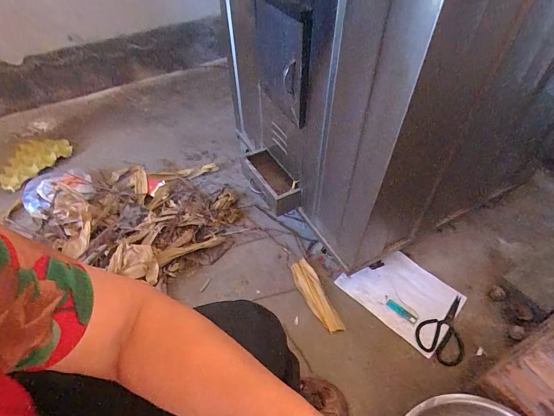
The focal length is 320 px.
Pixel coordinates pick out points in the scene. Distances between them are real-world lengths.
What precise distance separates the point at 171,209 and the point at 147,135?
414mm

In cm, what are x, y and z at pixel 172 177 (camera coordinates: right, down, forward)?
(-34.0, -9.8, 103.9)

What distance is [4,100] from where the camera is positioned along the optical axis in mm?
1284

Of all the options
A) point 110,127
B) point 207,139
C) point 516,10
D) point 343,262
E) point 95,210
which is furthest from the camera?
point 110,127

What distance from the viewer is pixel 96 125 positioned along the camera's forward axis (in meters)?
1.294

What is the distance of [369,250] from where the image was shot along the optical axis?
70.8cm

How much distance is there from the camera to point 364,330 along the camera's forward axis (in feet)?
2.493

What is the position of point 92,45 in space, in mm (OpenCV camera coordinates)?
(-692, -608, 1202)

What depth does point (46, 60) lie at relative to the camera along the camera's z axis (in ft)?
4.123

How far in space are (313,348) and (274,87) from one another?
60.2 centimetres

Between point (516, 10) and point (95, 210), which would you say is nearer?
point (516, 10)

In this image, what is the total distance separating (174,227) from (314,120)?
52.0cm

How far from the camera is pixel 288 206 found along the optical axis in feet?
2.694

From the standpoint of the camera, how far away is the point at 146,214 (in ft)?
3.078

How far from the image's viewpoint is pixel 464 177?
0.685 m

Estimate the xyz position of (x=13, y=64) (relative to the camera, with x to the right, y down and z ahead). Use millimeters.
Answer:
(-1043, -568, 1270)

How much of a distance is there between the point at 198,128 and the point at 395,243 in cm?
78.9

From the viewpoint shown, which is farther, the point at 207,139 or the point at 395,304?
the point at 207,139

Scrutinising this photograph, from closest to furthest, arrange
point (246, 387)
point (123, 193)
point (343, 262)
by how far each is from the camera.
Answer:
1. point (246, 387)
2. point (343, 262)
3. point (123, 193)

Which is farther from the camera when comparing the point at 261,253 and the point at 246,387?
the point at 261,253

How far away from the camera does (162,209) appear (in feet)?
3.154

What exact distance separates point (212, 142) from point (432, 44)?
2.779 ft

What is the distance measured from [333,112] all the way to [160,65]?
1.064m
